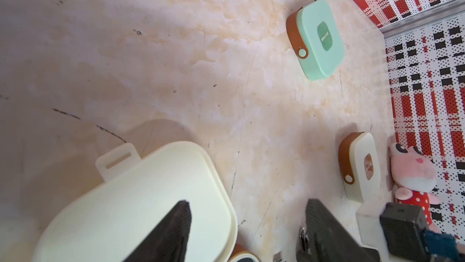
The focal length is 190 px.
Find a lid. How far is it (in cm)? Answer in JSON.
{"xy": [102, 226], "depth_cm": 12.0}
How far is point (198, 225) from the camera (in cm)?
16.0
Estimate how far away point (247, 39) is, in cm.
22.3
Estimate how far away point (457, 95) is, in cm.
53.2
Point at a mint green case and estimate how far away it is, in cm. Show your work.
Position in the image: (315, 22)
Edges: (304, 6), (329, 75)
Span in the image = sqrt((329 - 304)**2 + (75 - 6)**2) = 73 px
Real span ~ 10.2 cm
Distance = focal length * real span / span in the image = 190 * 10.2 / 73 = 26.5 cm
